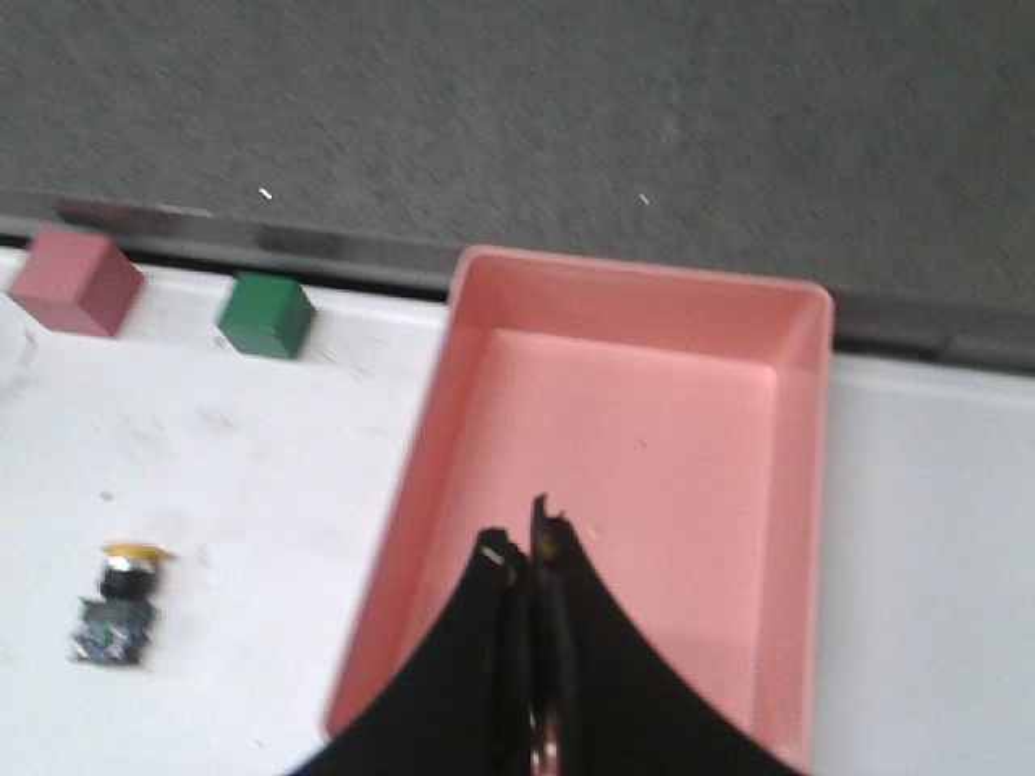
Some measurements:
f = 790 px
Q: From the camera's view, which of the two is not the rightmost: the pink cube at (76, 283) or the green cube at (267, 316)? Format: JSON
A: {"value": "the pink cube"}
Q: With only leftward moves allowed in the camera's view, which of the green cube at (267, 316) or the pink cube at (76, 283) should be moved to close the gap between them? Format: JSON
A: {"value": "the green cube"}
